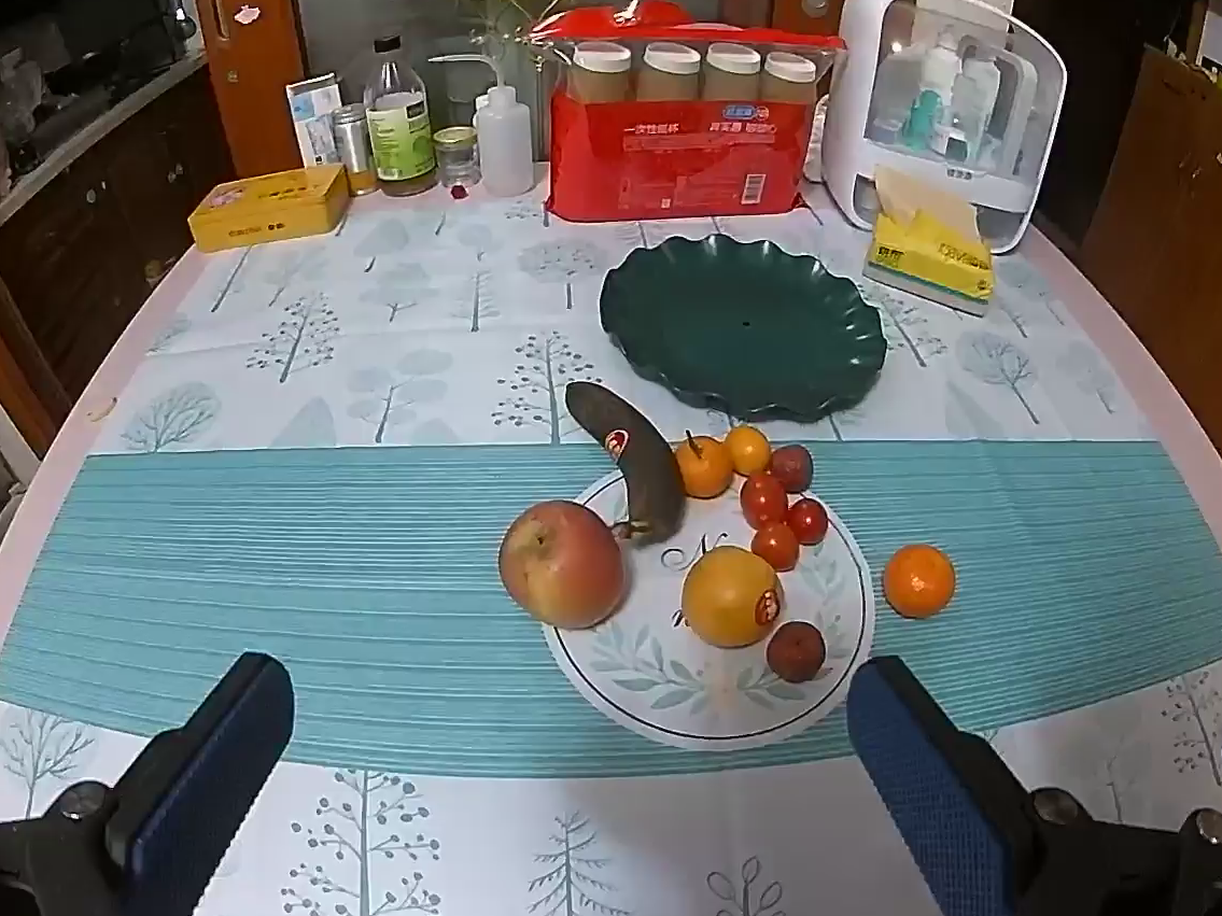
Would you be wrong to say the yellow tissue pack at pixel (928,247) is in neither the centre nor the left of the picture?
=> No
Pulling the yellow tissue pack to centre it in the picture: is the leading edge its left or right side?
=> Left
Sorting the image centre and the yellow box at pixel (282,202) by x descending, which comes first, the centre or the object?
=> The centre
